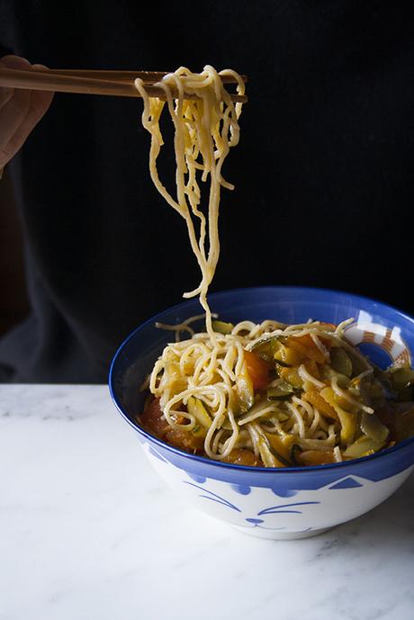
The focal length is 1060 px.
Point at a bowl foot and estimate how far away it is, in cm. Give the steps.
Location: (281, 534)
Edges: (231, 525), (332, 528)
Size in the image = sqrt((332 - 231)^2 + (528 - 525)^2) = 101 px
True size: about 5.8 cm
Distance from the camera = focal length * true size / size in the image = 1060 * 5.8 / 101 = 60.9 cm
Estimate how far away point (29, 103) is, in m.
0.633
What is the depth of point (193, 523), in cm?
62.9
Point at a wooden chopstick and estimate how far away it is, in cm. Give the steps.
Location: (125, 75)
Edges: (48, 69), (246, 80)
Size in the image = sqrt((246 - 48)^2 + (80 - 69)^2) = 198 px
True size: about 11.2 cm
Distance from the camera = focal length * true size / size in the image = 1060 * 11.2 / 198 = 60.0 cm
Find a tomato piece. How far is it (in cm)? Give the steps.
Location: (167, 432)
Edges: (143, 412), (200, 448)
Size in the image = sqrt((200 - 143)^2 + (448 - 412)^2) = 67 px
True size: about 4.0 cm
Distance from the camera = focal length * true size / size in the image = 1060 * 4.0 / 67 = 63.3 cm
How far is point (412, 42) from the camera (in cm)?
73.1
